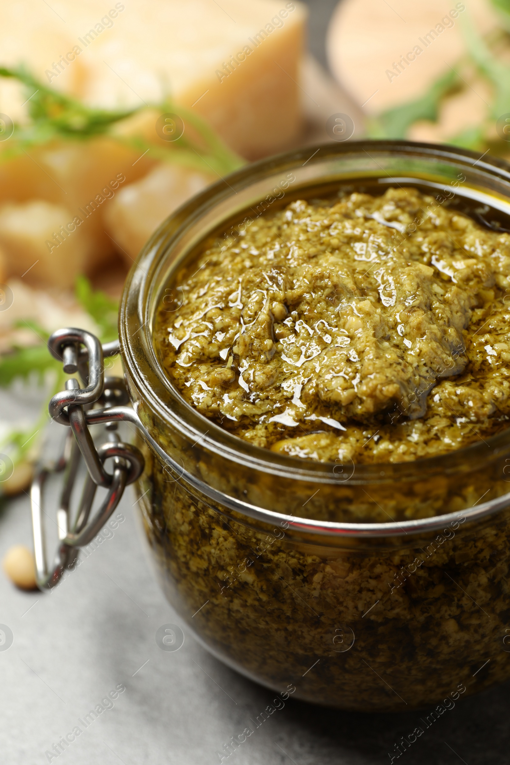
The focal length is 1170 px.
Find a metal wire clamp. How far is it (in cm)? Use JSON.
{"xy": [83, 447], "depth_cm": 22.5}
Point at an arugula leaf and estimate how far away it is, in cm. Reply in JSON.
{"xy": [413, 109], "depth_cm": 34.5}
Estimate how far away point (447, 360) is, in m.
0.22
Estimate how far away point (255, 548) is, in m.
0.21
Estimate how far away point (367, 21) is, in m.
0.38
